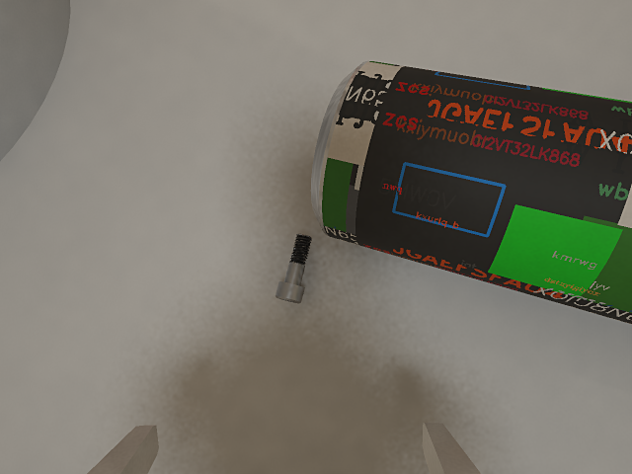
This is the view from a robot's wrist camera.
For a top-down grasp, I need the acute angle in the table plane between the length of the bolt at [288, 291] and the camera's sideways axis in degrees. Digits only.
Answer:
76
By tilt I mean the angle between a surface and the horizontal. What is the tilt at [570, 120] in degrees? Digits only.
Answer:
18
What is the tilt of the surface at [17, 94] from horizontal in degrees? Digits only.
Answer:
84
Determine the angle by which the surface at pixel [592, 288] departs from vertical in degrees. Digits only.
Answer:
26
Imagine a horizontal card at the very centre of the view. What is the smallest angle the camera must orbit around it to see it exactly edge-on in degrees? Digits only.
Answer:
71
